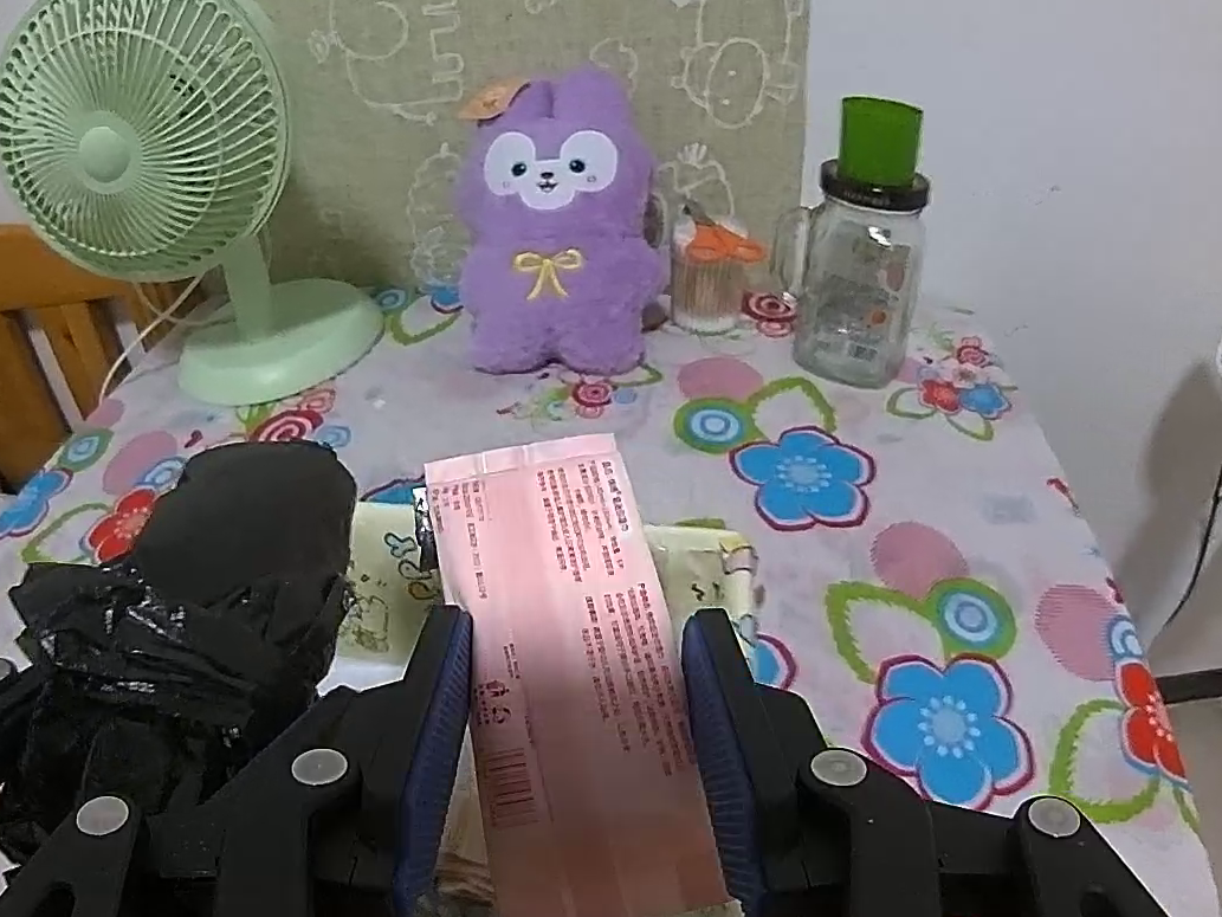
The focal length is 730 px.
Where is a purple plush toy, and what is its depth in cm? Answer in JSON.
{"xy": [560, 278], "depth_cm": 46.1}
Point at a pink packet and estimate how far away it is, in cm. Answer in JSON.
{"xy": [599, 839], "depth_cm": 10.6}
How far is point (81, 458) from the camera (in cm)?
44.8
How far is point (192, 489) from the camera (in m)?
0.126
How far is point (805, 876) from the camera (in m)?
0.065
